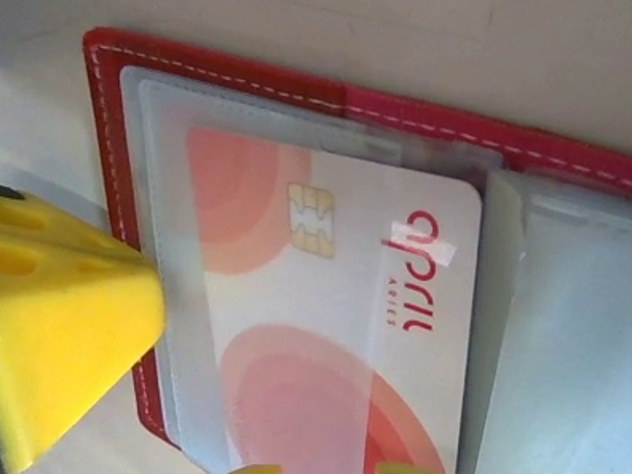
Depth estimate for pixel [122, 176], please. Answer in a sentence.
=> Pixel [122, 176] sits 128mm from the camera.
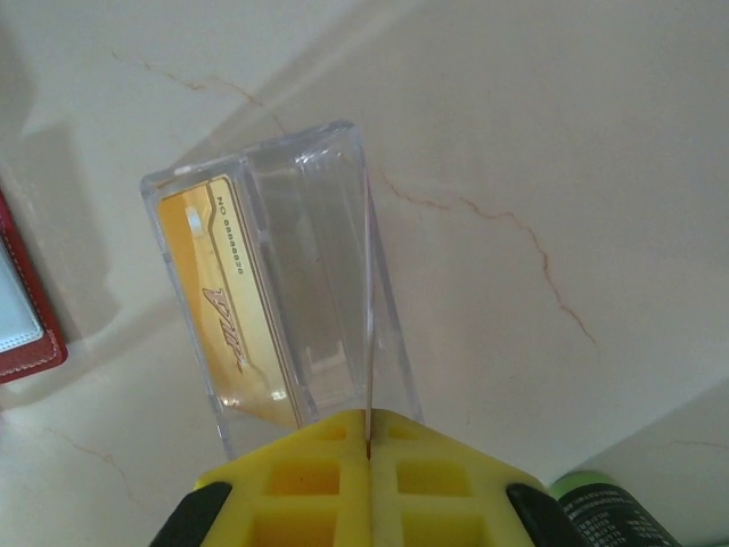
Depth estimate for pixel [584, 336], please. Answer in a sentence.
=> Pixel [584, 336] sits 200mm from the camera.
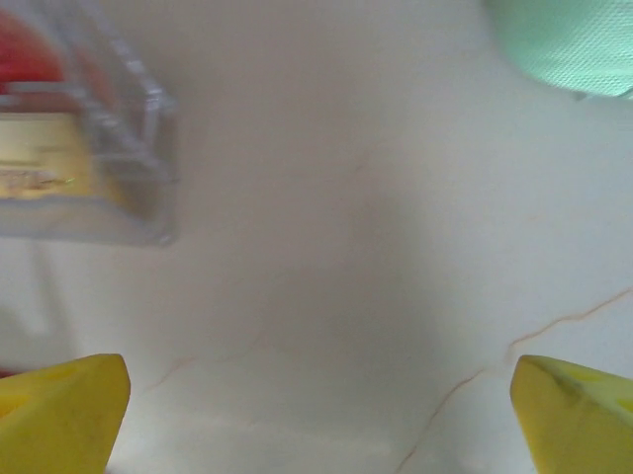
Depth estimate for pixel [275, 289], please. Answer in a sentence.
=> Pixel [275, 289] sits 162mm from the camera.
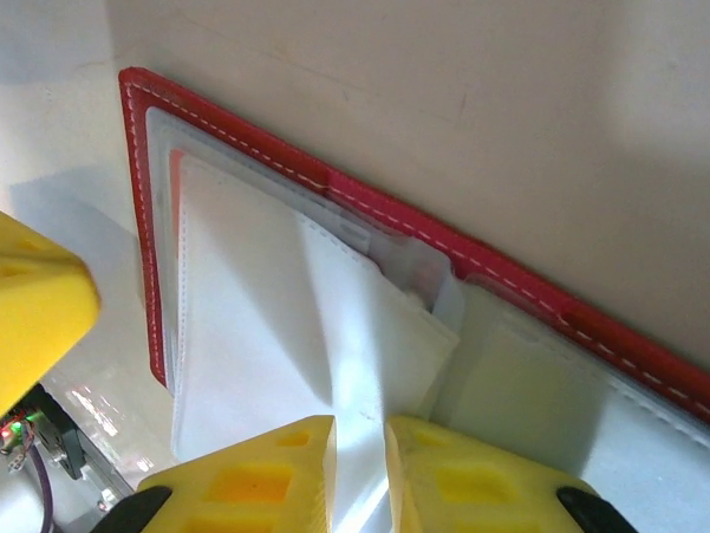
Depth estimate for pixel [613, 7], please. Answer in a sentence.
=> Pixel [613, 7] sits 48mm from the camera.
